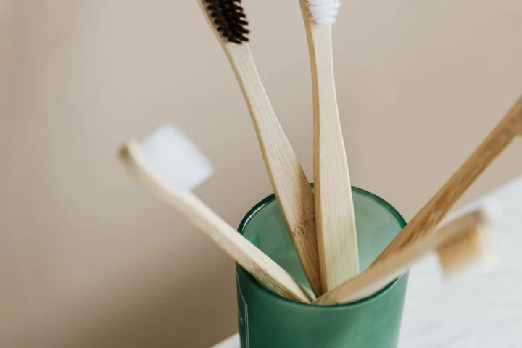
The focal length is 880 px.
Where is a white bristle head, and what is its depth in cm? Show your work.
Position in the image: (176, 158)
Endpoints: (149, 135), (203, 181)
Span in pixels = √((203 − 149)² + (181 − 135)²) = 71 px
Physical span ≈ 2.3 cm
Distance from the camera = focal length × physical span ÷ span in pixels = 880 × 2.3 ÷ 71 = 28.5 cm
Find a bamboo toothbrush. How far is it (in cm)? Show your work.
Position in the image: (173, 189)
Endpoints: (135, 140), (298, 301)
Span in pixels = √((298 − 135)² + (301 − 140)²) = 229 px
Physical span ≈ 7.6 cm
Distance from the camera = focal length × physical span ÷ span in pixels = 880 × 7.6 ÷ 229 = 29.2 cm
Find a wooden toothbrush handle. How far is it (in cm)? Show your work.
Position in the image: (330, 171)
Endpoints: (320, 25), (339, 282)
Span in pixels = √((339 − 320)² + (282 − 25)²) = 258 px
Physical span ≈ 11.0 cm
Distance from the camera = focal length × physical span ÷ span in pixels = 880 × 11.0 ÷ 258 = 37.5 cm
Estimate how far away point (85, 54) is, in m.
0.387
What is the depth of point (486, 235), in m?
0.274
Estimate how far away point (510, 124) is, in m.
0.314
